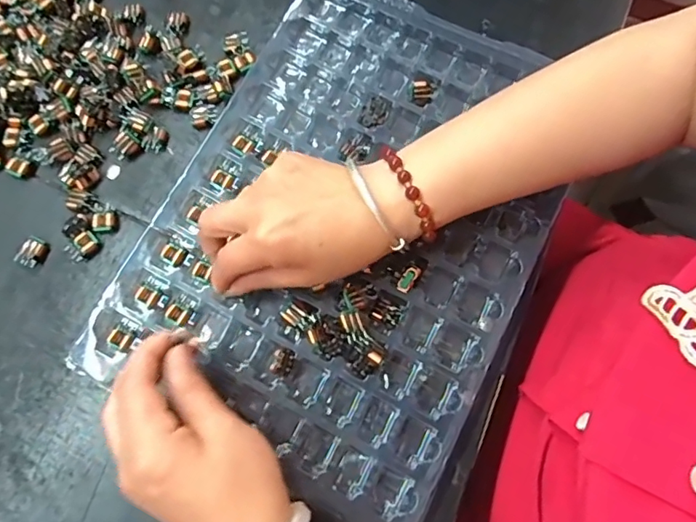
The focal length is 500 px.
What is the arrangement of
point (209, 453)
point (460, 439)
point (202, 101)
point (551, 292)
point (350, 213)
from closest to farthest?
point (209, 453) → point (350, 213) → point (460, 439) → point (202, 101) → point (551, 292)

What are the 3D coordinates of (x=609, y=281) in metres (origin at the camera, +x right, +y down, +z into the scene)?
(0.187, 0.014, 0.367)

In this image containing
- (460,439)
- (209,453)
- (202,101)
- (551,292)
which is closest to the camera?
(209,453)

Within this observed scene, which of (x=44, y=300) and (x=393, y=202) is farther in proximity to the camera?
(x=44, y=300)

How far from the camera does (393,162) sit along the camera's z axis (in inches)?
11.22

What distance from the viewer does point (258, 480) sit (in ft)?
0.82

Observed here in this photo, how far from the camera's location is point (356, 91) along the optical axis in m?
0.37

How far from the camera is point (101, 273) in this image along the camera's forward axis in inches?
13.47

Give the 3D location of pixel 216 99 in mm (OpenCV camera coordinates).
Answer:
(-97, -119, 365)

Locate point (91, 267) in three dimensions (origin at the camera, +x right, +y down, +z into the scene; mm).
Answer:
(-176, 4, 342)

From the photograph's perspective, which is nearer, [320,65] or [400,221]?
[400,221]

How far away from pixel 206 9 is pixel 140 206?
0.559 ft

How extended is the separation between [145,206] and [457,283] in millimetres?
223

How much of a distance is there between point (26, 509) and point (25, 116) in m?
0.26

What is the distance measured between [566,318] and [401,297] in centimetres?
13.7

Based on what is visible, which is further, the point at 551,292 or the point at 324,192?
the point at 551,292

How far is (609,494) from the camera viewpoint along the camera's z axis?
217 mm

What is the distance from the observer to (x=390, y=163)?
0.942 feet

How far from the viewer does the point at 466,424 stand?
0.33 metres

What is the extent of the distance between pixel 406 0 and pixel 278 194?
0.20 m

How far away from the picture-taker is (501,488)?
357 millimetres

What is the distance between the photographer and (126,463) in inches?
9.52

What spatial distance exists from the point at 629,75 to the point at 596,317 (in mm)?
161
